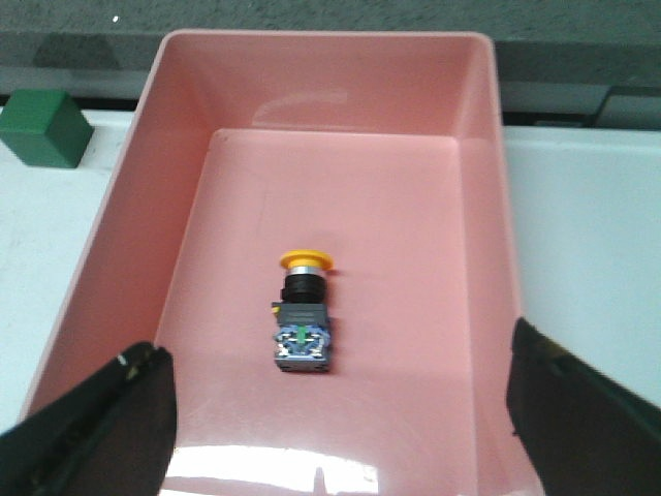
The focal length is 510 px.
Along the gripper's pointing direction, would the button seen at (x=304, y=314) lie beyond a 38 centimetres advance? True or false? False.
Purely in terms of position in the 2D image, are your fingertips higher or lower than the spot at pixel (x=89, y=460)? Higher.
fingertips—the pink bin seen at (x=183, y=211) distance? 31 centimetres.
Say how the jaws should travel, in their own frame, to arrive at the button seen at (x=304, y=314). Left by 2 centimetres; down by 9 centimetres; forward by 19 centimetres.
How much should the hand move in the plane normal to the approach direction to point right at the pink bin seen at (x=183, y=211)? Left by 12 centimetres; down by 5 centimetres.
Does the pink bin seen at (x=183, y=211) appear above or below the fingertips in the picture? Above.
